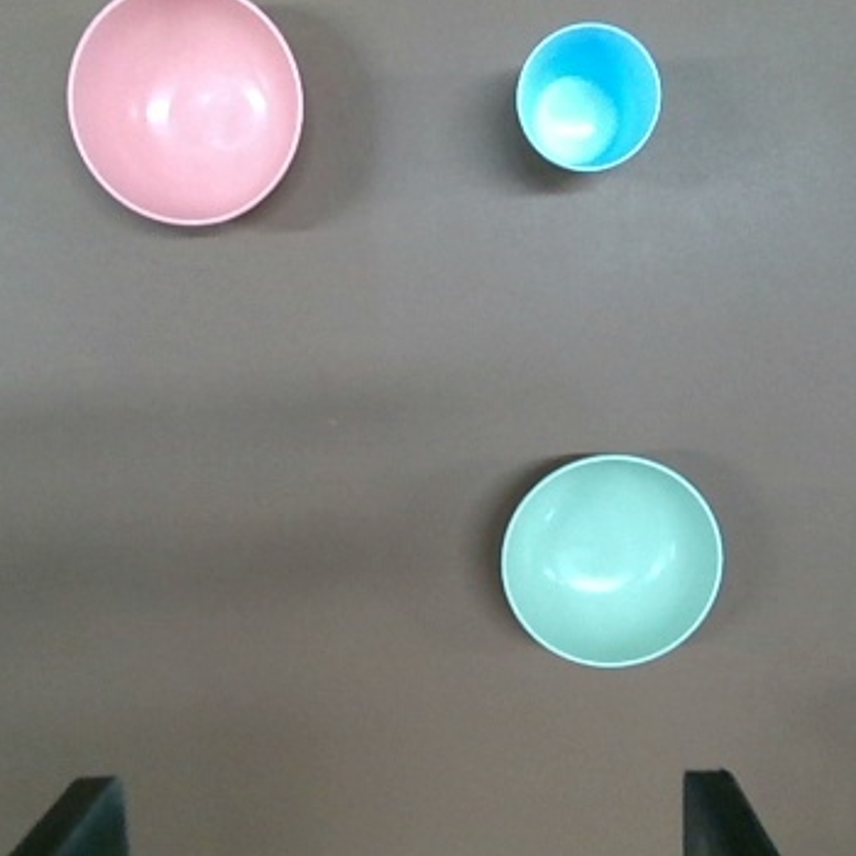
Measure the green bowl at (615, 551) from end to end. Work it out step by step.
Physical size ≈ 13.7 cm
Edges: (535, 638), (689, 484)
Size in pixels = √((689 − 535)² + (638 − 484)²) = 218 px
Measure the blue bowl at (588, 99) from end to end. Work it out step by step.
Physical size ≈ 8.7 cm
Edges: (536, 149), (641, 44)
Size in pixels = √((641 − 536)² + (149 − 44)²) = 148 px
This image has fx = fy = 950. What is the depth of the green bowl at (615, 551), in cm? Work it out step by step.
Distance from the camera = focal length × physical size ÷ size in pixels = 950 × 13.7 ÷ 218 = 59.7 cm
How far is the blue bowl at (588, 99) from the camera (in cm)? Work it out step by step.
Distance from the camera = focal length × physical size ÷ size in pixels = 950 × 8.7 ÷ 148 = 55.8 cm
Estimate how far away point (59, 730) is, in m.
0.660
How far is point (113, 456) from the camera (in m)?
0.623
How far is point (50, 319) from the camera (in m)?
0.608
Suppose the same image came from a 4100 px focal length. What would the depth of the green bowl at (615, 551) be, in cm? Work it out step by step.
Distance from the camera = focal length × physical size ÷ size in pixels = 4100 × 13.7 ÷ 218 = 257.7 cm
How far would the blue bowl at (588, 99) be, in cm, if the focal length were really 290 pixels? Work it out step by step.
Distance from the camera = focal length × physical size ÷ size in pixels = 290 × 8.7 ÷ 148 = 17.0 cm
